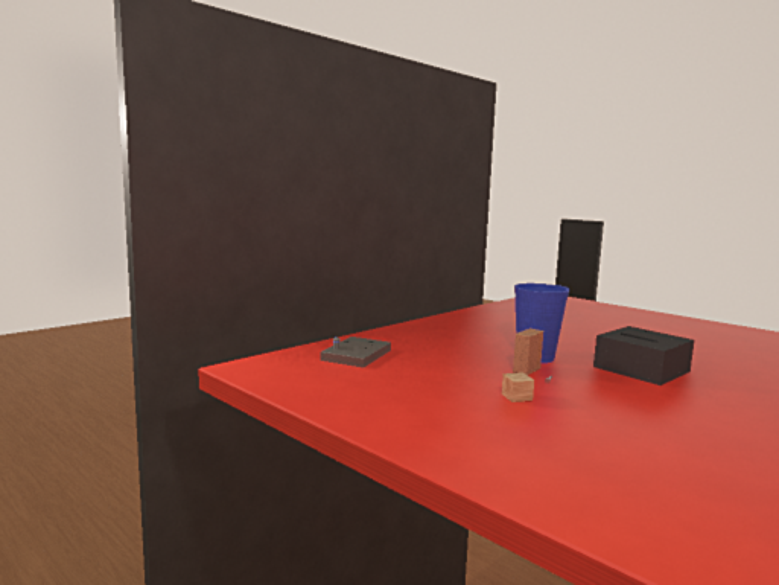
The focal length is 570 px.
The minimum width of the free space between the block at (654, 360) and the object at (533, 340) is 81 mm.
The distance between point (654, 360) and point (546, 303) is 155 mm.
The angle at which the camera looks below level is 11°.
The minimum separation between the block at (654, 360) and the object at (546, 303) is 49 mm.
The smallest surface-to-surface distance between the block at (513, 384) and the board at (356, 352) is 192 mm.
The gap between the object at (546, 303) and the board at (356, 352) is 187 mm.
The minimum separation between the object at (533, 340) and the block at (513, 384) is 70 mm.
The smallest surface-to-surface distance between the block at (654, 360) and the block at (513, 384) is 171 mm.
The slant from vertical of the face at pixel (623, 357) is 0°.
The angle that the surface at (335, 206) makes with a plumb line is 0°.
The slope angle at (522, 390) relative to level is 90°.
